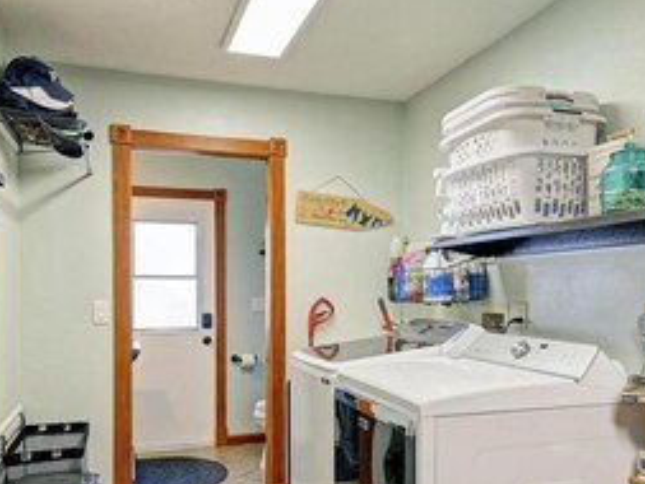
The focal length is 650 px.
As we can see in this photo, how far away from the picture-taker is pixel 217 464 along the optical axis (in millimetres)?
4724

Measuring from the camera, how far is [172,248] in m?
5.41

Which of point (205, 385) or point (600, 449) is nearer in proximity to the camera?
point (600, 449)

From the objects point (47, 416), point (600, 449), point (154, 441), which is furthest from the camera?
point (154, 441)

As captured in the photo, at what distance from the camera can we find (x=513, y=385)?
1.78 meters

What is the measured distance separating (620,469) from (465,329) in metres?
0.90

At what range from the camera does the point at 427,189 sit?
12.4 ft

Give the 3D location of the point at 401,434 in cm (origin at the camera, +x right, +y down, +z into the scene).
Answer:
(23, 56, 181)

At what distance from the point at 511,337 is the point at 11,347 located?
2.26 m

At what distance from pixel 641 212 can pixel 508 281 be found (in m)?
1.29

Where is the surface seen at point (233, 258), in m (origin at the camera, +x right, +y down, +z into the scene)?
(-0.72, 0.16, 5.38)

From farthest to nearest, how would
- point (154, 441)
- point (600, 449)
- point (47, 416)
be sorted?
point (154, 441), point (47, 416), point (600, 449)

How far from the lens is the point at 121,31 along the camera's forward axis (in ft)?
10.1

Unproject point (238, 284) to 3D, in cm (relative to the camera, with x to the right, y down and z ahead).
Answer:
(-68, 37, 540)

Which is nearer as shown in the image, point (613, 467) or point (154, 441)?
point (613, 467)

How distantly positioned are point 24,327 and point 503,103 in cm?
261

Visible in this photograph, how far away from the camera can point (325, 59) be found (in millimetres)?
3406

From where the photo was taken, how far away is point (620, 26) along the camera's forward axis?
2.34 m

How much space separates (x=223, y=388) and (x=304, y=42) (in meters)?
3.11

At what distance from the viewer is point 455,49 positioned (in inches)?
128

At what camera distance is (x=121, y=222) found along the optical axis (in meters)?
3.58

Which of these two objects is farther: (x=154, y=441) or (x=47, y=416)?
(x=154, y=441)

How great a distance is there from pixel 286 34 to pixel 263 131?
0.88m
